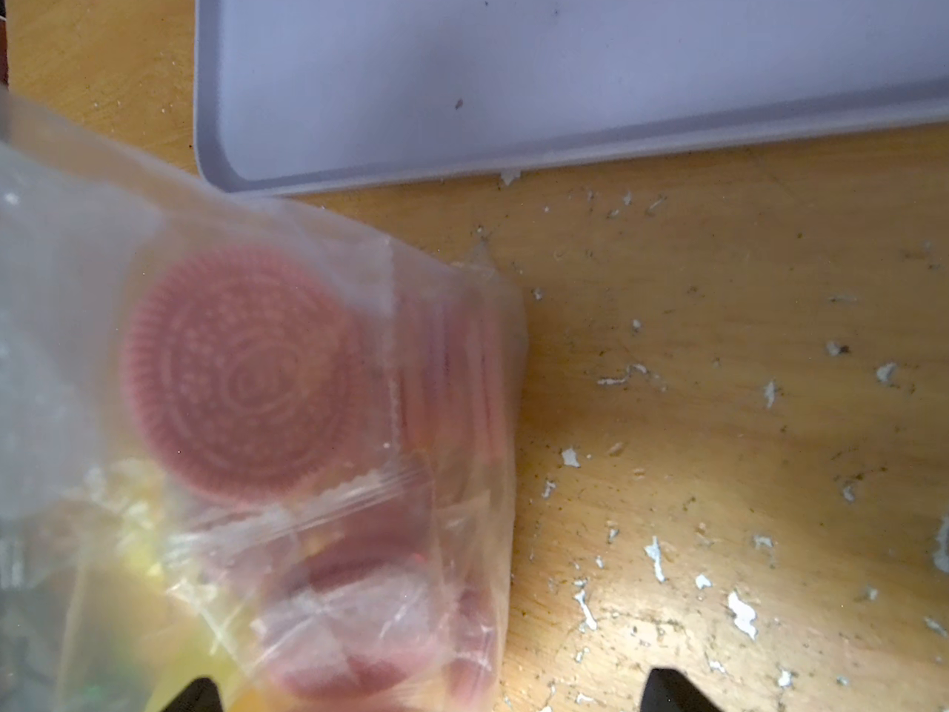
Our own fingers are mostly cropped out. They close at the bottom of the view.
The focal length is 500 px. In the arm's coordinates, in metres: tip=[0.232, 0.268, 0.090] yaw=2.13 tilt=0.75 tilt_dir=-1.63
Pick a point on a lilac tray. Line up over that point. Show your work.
Lilac tray: at (363, 81)
Spot straight below the gripper: (583, 573)
Error right in the image ≈ -0.092 m
Error up in the image ≈ 0.172 m
Image right, in the arm's axes = (cos(yaw), sin(yaw)) = (cos(2.13), sin(2.13)) = (-0.531, 0.848)
Image up, in the arm's axes = (-sin(yaw), cos(yaw)) = (-0.848, -0.531)
Move = error right * image right + error up * image up = -0.092 * (-0.531, 0.848) + 0.172 * (-0.848, -0.531) = (-0.097, -0.169) m
Goal = tip + move = (0.232, 0.268) + (-0.097, -0.169) = (0.135, 0.099) m
Distance to move = sqrt((-0.097)^2 + (-0.169)^2) = 0.195 m
Lined up already (within 0.02 m)? 0.195 >= 0.02, so no
